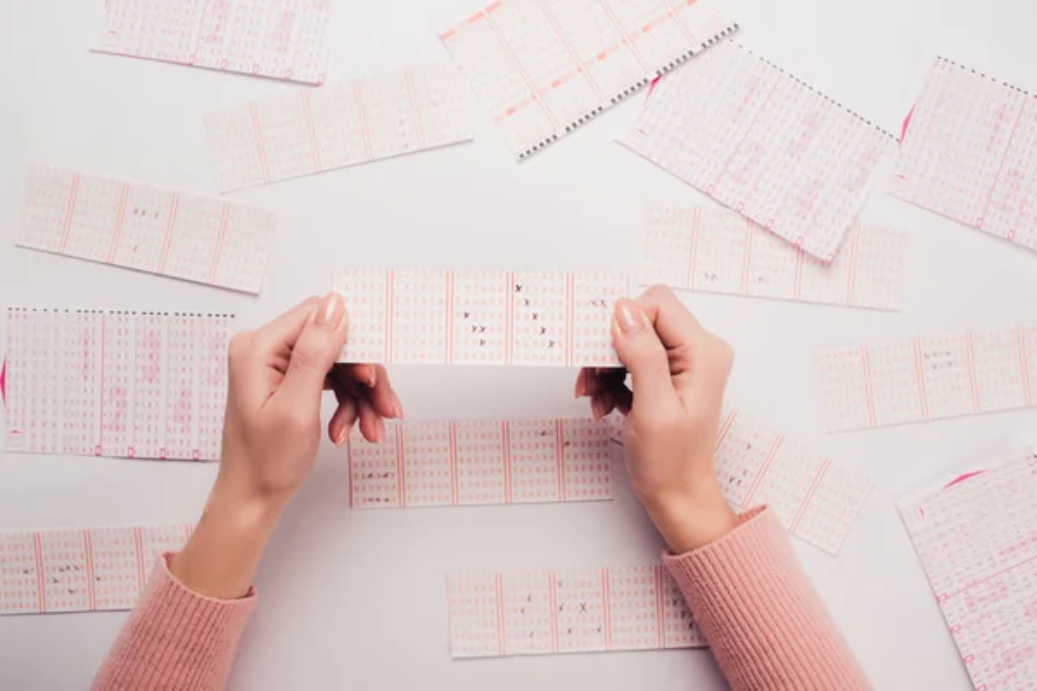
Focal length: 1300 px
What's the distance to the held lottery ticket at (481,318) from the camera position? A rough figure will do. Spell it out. Eighty-six centimetres.
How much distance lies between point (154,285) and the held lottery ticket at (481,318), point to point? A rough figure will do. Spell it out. Twenty-six centimetres.
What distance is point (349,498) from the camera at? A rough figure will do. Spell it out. Ninety-five centimetres.
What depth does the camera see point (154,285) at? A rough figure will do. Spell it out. Ninety-six centimetres.
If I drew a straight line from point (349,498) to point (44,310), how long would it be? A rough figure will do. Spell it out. Twenty-six centimetres.
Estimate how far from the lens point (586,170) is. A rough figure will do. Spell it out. Ninety-six centimetres.
